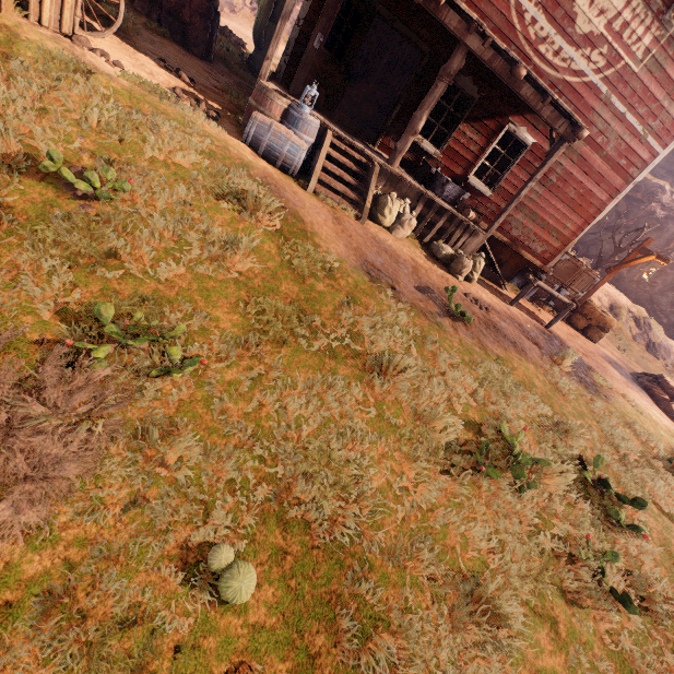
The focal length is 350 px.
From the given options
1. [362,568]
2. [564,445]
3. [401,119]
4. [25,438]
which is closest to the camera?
[25,438]

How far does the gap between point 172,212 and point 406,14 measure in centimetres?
768

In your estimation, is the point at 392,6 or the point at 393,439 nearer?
the point at 393,439

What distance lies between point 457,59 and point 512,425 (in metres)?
6.92

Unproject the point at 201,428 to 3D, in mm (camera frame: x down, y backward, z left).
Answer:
(741, -2815, 1089)

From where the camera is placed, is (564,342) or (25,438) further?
(564,342)

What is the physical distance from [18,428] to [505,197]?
1164 cm

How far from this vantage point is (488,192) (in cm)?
1014

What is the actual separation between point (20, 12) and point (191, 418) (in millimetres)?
5925

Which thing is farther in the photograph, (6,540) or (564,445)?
(564,445)

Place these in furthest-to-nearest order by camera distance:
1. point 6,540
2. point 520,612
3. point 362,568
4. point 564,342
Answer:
point 564,342, point 520,612, point 362,568, point 6,540

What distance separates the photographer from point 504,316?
8094 millimetres

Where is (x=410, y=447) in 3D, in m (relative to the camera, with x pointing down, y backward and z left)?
(1.12, -3.52, -0.74)

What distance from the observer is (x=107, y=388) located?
8.39ft

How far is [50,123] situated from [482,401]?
5796 millimetres

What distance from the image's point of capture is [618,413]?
738 cm

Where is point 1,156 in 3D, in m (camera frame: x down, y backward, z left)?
(-1.65, -3.27, 3.07)

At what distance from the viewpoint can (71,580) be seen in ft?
6.44

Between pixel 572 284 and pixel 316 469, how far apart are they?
1316cm

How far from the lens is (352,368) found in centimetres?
390

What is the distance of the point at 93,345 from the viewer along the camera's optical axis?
267 cm

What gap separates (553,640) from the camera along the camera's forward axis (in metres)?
2.95

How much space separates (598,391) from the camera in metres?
7.74
